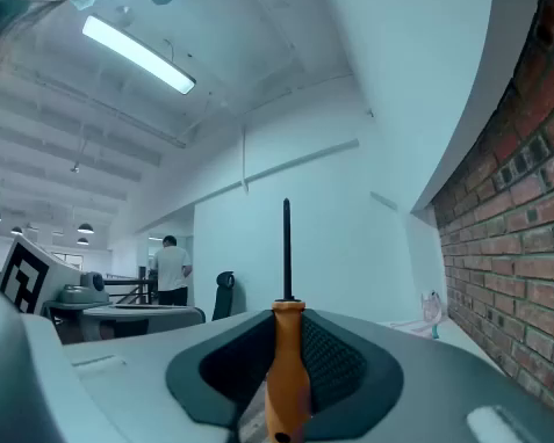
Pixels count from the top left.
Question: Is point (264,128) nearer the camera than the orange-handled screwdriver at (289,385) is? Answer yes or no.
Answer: No

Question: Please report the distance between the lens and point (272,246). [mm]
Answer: Point (272,246) is at a depth of 1627 millimeters.

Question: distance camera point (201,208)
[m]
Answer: The z-distance from the camera to point (201,208) is 2.374 meters.

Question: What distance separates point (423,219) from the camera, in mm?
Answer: Seen from the camera, point (423,219) lies at a depth of 887 millimeters.

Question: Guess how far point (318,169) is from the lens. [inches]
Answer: The distance between the lens and point (318,169) is 59.5 inches.

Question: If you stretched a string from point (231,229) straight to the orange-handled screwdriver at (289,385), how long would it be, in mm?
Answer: From point (231,229) to the orange-handled screwdriver at (289,385) it is 1953 millimeters.

